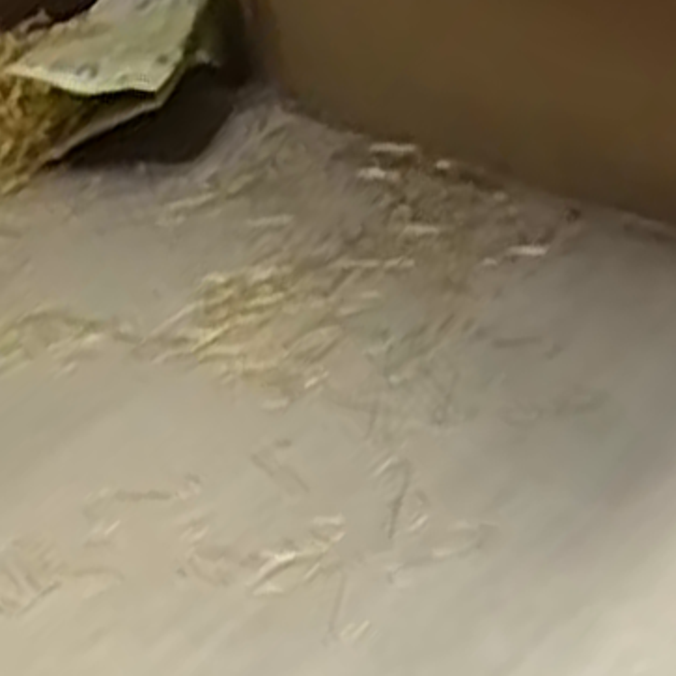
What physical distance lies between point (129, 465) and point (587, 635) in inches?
8.45

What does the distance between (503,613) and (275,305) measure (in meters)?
0.23

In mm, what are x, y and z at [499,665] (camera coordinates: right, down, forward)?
(55, 112, 502)

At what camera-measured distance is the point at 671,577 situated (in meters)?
0.52

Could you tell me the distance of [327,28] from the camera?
868 millimetres

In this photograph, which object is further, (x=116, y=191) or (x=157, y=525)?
(x=116, y=191)

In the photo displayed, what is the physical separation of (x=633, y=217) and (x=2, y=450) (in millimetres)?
322

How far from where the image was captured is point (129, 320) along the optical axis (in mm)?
725

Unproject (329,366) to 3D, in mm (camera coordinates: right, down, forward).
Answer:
(-3, 13, 661)

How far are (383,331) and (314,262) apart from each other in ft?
0.26

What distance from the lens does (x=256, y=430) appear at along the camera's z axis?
2.070ft

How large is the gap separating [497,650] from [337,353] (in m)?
0.20

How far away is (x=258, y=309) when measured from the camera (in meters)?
0.71

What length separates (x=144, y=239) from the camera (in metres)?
0.80

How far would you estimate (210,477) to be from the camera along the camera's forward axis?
61.1 centimetres

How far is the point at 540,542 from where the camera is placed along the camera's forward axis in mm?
552

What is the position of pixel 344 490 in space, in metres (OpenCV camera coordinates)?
(0.003, 0.060, 0.591)

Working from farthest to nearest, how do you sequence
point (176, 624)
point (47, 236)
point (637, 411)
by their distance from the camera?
point (47, 236), point (637, 411), point (176, 624)

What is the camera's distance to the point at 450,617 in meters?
0.53

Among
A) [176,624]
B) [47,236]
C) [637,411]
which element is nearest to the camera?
[176,624]

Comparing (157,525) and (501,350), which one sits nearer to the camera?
(157,525)

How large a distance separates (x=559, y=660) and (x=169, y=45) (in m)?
0.47
